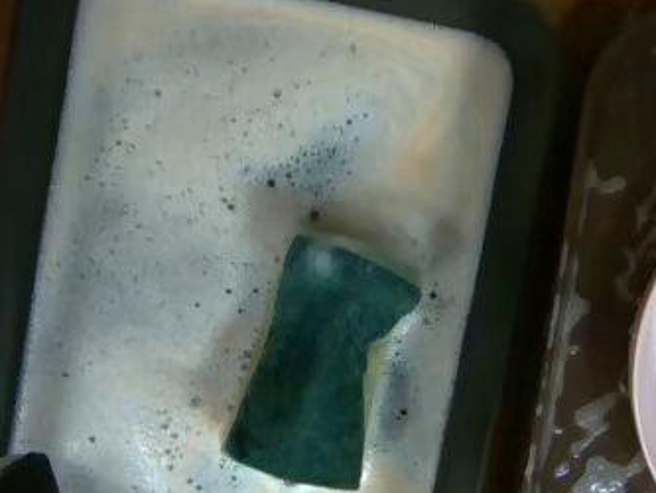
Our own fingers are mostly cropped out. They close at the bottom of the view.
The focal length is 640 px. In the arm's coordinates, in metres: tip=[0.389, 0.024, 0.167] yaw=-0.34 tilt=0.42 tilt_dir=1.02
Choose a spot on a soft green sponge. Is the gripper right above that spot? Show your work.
Soft green sponge: pixel (343, 298)
Where the gripper would land: (339, 335)
Offset right in the picture ~ 0.001 m
Offset up in the picture ~ 0.014 m
Picture right, in the arm's axes = (cos(yaw), sin(yaw)) = (cos(-0.34), sin(-0.34)) = (0.943, -0.333)
Picture up, in the arm's axes = (-sin(yaw), cos(yaw)) = (0.333, 0.943)
Move = offset right * picture right + offset up * picture up = 0.001 * (0.943, -0.333) + 0.014 * (0.333, 0.943) = (0.006, 0.013) m
New position = tip + move = (0.389, 0.024) + (0.006, 0.013) = (0.395, 0.037) m
Length of the move = sqrt(0.006**2 + 0.013**2) = 0.014 m
Lined up (within 0.02 m)? 0.014 < 0.02, so yes
